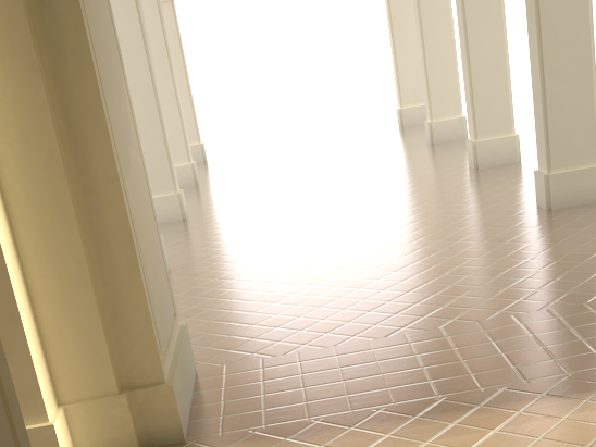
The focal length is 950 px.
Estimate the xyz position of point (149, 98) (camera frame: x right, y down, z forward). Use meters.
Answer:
(-2.24, -1.85, 14.87)

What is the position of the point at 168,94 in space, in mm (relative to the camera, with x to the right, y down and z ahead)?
(-2458, -2403, 18655)

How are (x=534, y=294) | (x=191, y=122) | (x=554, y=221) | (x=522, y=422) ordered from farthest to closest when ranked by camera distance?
1. (x=191, y=122)
2. (x=554, y=221)
3. (x=534, y=294)
4. (x=522, y=422)

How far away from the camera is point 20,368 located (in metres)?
5.79

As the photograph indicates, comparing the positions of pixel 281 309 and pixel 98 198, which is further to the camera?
pixel 281 309

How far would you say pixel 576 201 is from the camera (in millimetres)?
11497

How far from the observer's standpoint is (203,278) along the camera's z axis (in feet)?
36.0

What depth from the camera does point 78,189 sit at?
6.02m

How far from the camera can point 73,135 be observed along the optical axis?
5960 mm

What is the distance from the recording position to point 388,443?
5748mm

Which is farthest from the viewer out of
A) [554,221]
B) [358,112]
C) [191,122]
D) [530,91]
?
[358,112]

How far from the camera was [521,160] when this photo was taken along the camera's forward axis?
50.6ft

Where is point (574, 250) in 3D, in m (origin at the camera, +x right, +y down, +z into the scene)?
(2.74, 0.27, 9.51)

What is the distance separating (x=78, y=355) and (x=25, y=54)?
6.05ft

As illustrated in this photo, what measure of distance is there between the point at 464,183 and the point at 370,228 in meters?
2.67

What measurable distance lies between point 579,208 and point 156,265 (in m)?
6.22

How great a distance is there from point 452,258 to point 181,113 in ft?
32.4

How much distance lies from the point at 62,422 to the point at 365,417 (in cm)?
198

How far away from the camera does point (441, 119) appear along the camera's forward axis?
19.0m

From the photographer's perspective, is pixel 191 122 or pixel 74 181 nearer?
pixel 74 181

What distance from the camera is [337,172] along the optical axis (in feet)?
57.4

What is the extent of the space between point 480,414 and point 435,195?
7954mm

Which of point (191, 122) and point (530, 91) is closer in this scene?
point (191, 122)
